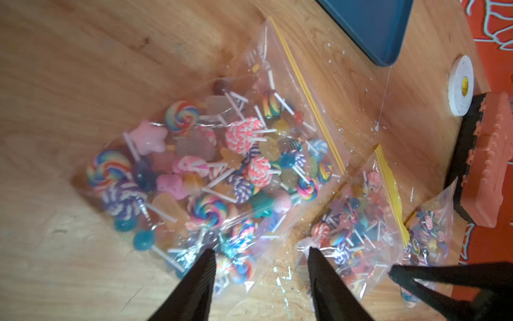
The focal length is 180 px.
Q: Using the camera on my hand, how far up or down is the blue tray at (369, 25) from where I point, in centimeters?
A: 12.6 up
Q: Is the gripper more to the left than the blue tray at (369, 25) is? Write 1 for yes and 0 for no.
A: 1
Q: In the direction the gripper is pointing, how far off is the blue tray at (369, 25), in centimeters?
A: 23.0
